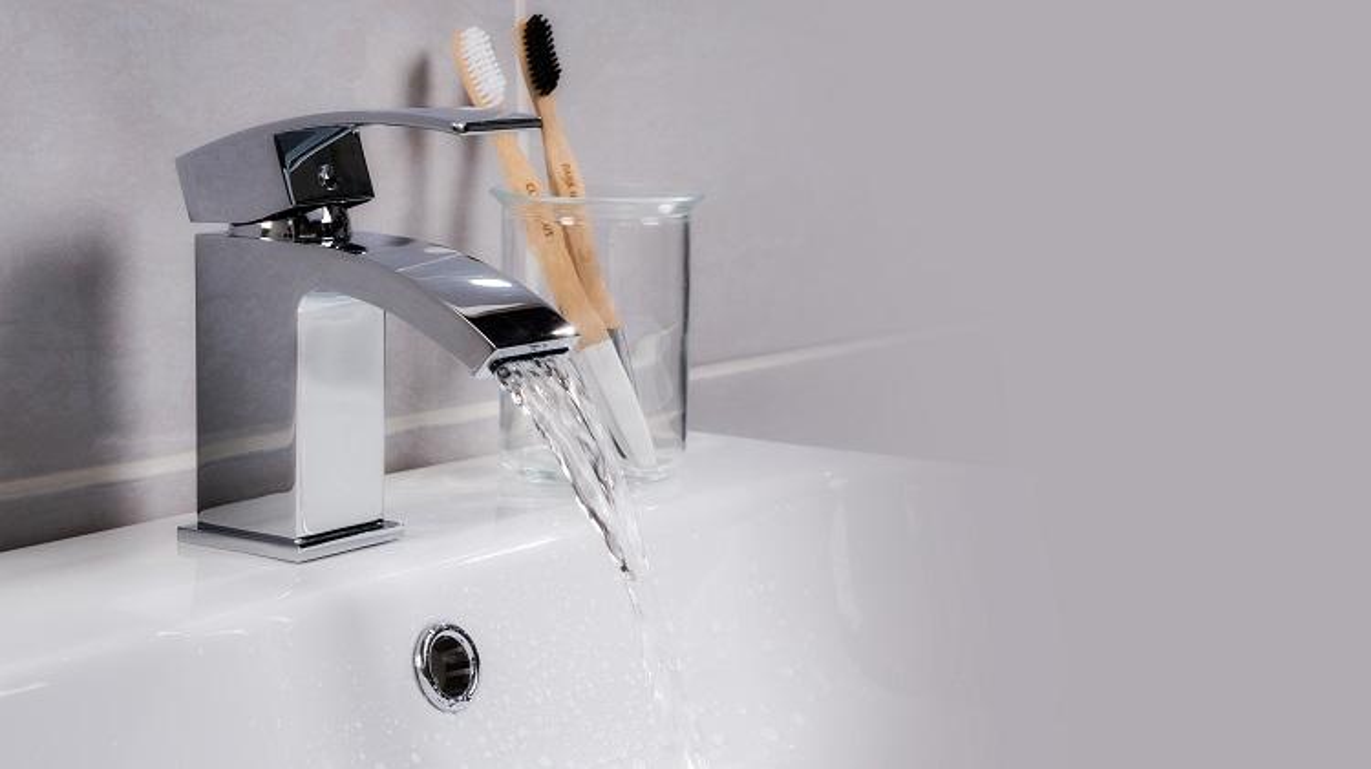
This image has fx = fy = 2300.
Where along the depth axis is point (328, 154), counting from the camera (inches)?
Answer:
The camera is 29.0 in from point (328, 154).
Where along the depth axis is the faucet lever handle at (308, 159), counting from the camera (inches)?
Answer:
The camera is 28.8 in from the faucet lever handle at (308, 159).
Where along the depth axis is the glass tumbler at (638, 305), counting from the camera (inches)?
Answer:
The camera is 35.7 in from the glass tumbler at (638, 305).
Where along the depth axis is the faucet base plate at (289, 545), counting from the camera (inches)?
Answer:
The camera is 29.8 in from the faucet base plate at (289, 545).
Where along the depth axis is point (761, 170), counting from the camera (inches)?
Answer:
The camera is 44.8 in from point (761, 170).
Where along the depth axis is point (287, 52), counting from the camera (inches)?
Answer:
The camera is 32.7 in from point (287, 52).
